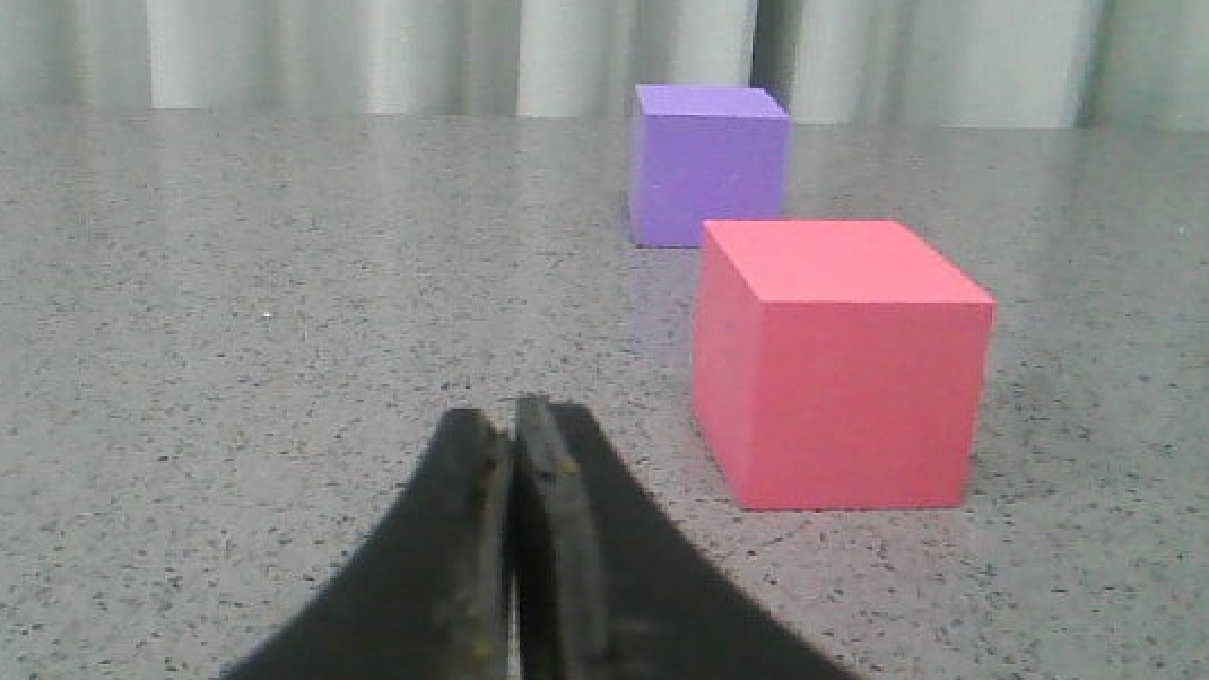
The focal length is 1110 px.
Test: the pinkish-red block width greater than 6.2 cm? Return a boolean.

true

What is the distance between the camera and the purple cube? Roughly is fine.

47 cm

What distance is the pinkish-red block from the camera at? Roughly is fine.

28 cm

